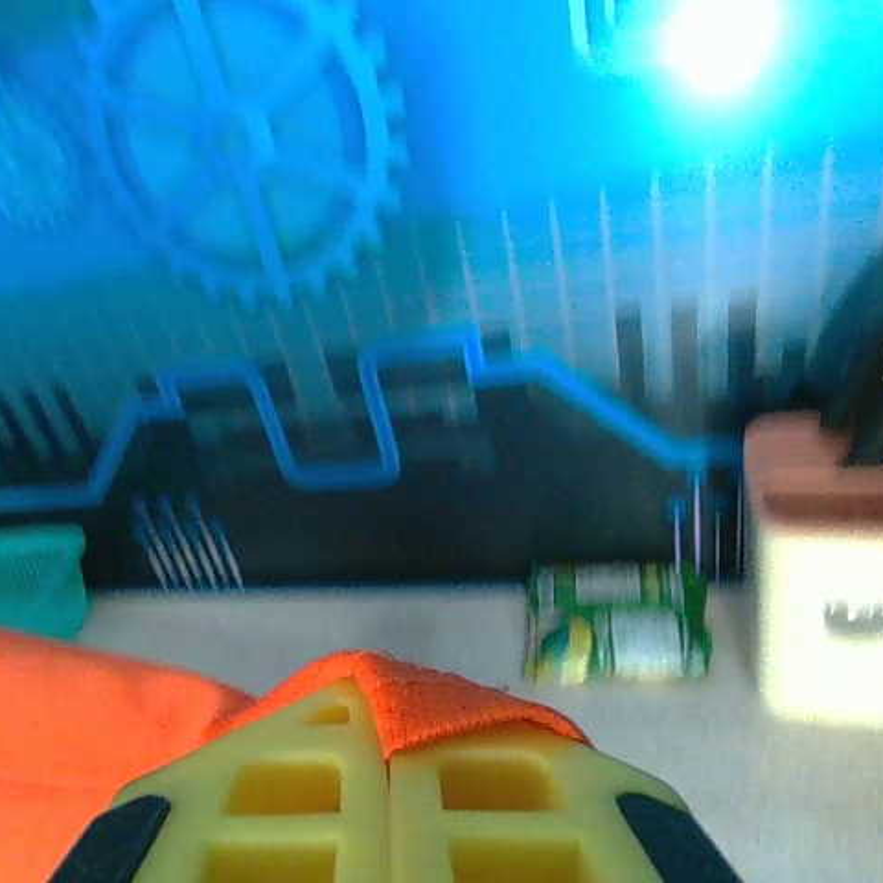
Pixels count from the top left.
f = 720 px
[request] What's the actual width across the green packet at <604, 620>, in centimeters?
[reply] approximately 15.7 cm
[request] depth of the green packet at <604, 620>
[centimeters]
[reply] approximately 66.6 cm
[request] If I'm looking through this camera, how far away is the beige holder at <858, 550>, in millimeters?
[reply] approximately 463 mm
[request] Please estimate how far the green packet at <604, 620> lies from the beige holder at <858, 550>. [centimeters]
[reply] approximately 24.6 cm
